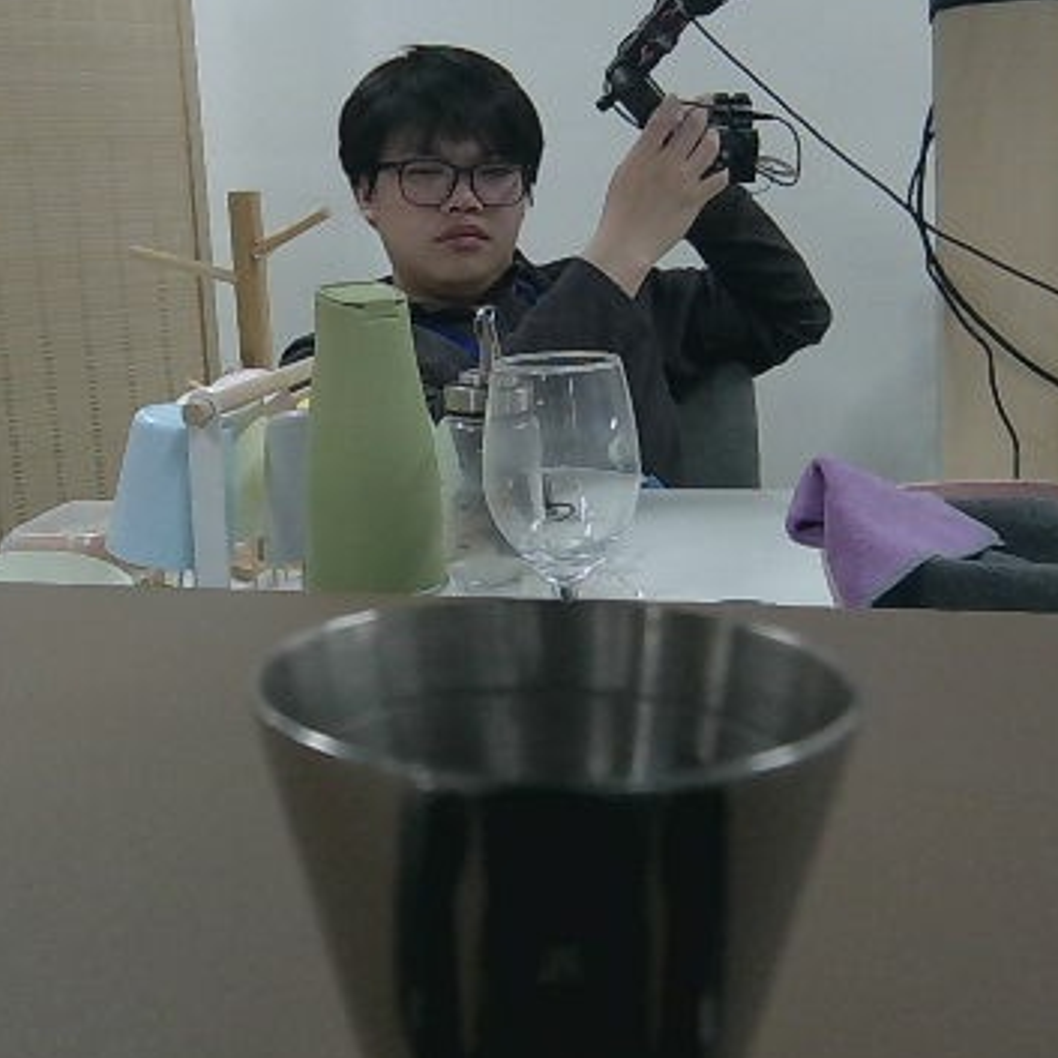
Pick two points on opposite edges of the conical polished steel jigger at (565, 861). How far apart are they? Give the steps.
Actual span ~ 7.3 cm
Opposite edges: (304, 861), (804, 861)
Apparent span = 804 - 304 = 500 px
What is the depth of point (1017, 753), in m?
0.411
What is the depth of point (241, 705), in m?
0.490
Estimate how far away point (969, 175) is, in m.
1.063
